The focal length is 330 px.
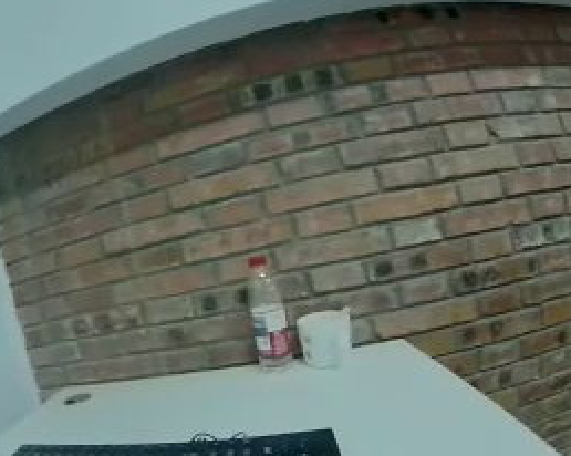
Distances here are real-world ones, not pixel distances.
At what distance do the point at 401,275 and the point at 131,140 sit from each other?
0.630 metres

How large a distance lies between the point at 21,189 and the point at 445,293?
99.3cm

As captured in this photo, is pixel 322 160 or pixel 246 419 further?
pixel 322 160

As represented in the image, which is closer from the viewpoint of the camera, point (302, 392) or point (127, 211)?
point (302, 392)

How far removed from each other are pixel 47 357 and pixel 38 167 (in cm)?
48.6

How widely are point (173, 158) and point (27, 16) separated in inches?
17.09

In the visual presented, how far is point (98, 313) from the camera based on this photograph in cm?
65.6

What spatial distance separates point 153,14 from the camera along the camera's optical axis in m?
0.570

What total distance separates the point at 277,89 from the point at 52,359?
2.670ft

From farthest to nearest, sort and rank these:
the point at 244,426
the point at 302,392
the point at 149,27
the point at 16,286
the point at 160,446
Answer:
the point at 16,286 → the point at 149,27 → the point at 302,392 → the point at 244,426 → the point at 160,446

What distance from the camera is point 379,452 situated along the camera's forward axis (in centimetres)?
33.6

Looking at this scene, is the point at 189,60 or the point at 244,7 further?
the point at 189,60

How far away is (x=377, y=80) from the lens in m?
0.759

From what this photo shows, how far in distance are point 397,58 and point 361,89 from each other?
117 mm

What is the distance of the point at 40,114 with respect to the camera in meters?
0.618

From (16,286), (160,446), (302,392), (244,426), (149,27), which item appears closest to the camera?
(160,446)

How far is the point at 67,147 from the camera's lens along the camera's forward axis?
0.681m

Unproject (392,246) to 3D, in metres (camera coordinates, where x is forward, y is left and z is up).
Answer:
(0.733, -0.217, -0.033)

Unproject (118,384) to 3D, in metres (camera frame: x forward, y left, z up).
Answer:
(0.628, 0.352, -0.345)

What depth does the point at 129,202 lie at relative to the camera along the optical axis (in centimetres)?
68.5

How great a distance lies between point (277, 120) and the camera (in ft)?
2.397

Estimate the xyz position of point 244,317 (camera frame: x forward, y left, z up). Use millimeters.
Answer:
(690, 77, -182)

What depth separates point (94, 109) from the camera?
0.694m
